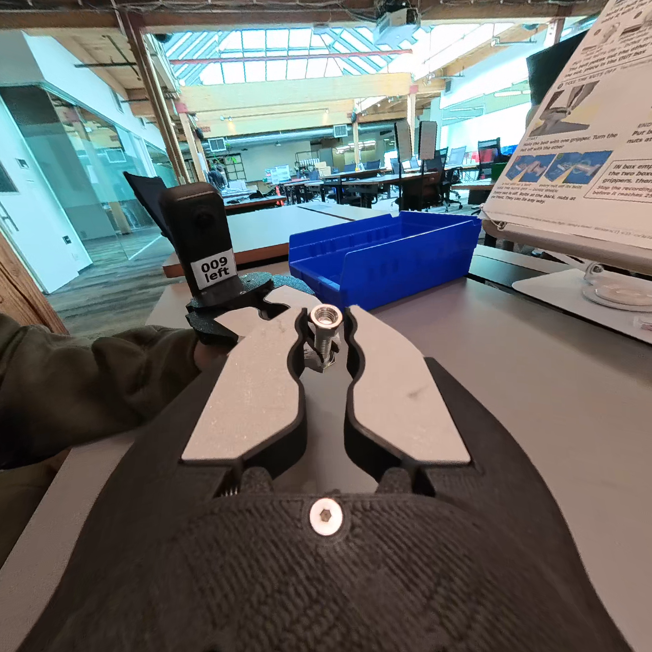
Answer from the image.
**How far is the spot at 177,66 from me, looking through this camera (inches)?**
196.6 in.

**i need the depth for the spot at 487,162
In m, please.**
3.806 m.

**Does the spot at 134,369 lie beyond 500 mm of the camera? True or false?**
False.

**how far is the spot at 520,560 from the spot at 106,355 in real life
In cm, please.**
33.9 cm.

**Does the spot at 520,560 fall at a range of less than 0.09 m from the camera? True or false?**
True.

